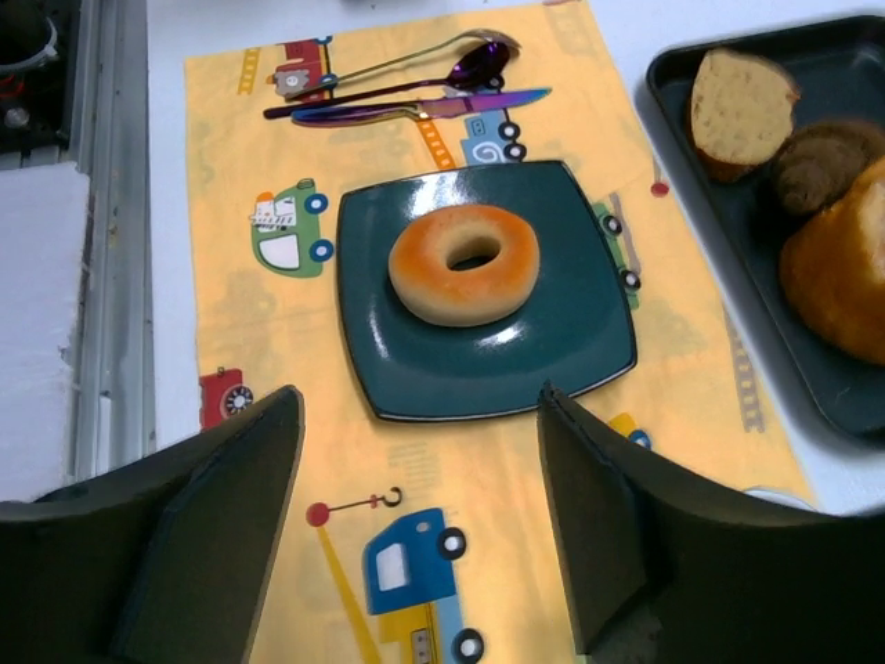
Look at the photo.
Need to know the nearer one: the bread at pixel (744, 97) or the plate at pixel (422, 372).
plate

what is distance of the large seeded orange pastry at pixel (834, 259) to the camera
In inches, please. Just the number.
13.2

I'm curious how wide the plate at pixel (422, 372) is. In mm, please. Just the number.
184

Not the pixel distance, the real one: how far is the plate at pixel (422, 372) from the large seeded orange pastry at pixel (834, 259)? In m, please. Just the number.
0.267

